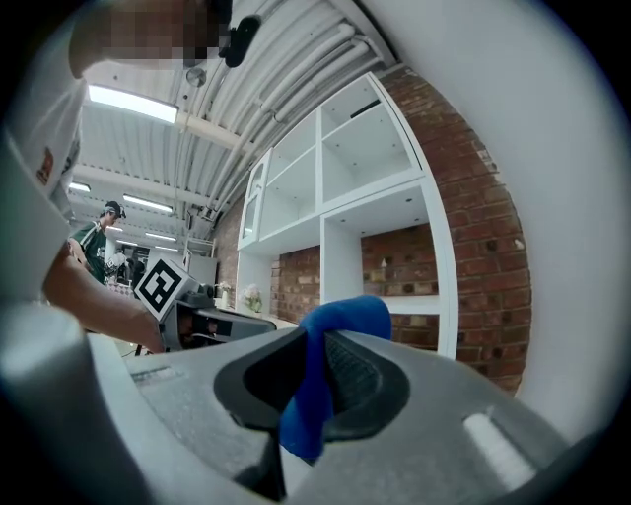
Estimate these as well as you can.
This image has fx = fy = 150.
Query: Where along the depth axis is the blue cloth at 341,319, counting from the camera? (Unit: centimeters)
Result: 10.7 centimeters
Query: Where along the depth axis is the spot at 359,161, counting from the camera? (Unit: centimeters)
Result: 59.1 centimeters
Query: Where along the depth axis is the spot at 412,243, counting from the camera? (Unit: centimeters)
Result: 51.8 centimeters
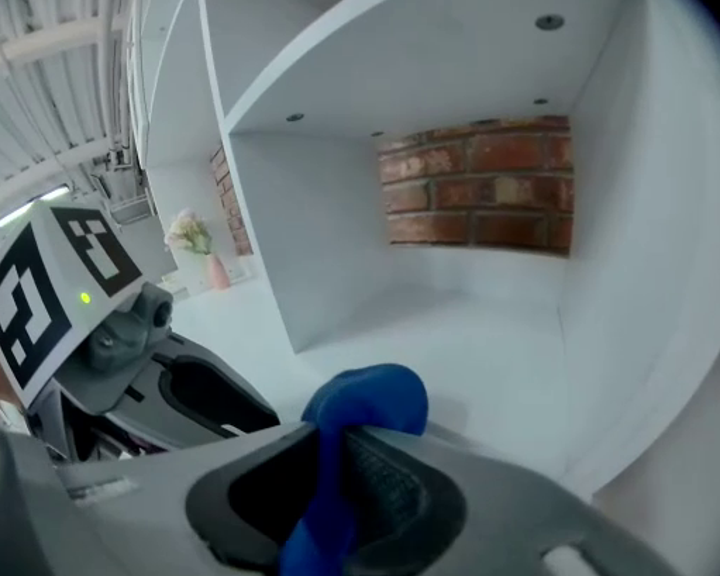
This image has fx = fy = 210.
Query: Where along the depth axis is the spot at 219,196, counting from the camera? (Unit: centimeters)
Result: 71.2 centimeters
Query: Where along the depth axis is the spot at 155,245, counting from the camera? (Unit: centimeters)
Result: 182.3 centimeters
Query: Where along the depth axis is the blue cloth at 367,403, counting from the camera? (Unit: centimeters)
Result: 10.5 centimeters
